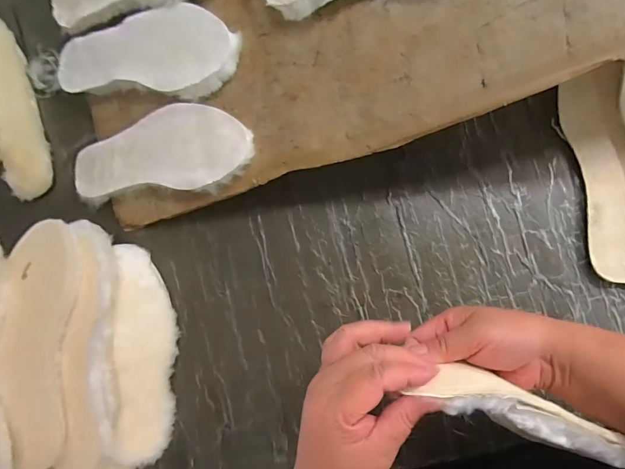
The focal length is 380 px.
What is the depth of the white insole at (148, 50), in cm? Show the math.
Edges: (61, 51), (238, 62)
Physical span ~ 21.3 cm
Span in the image = sqrt((238 - 61)**2 + (62 - 51)**2) = 177 px
Depth = focal length * physical span / span in the image = 380 * 21.3 / 177 = 45.7 cm
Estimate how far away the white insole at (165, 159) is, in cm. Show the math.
Edges: (75, 162), (253, 140)
Physical span ~ 22.1 cm
Span in the image = sqrt((253 - 75)**2 + (162 - 140)**2) = 179 px
Depth = focal length * physical span / span in the image = 380 * 22.1 / 179 = 46.9 cm
